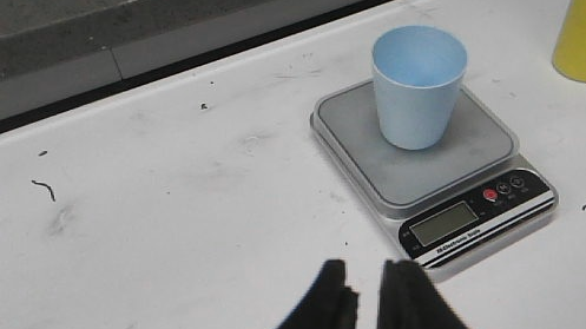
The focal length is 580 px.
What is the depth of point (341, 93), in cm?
53.6
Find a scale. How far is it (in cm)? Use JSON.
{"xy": [452, 201], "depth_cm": 47.7}
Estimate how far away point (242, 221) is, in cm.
48.8
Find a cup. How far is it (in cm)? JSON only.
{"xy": [417, 59], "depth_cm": 48.3}
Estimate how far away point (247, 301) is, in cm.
44.0
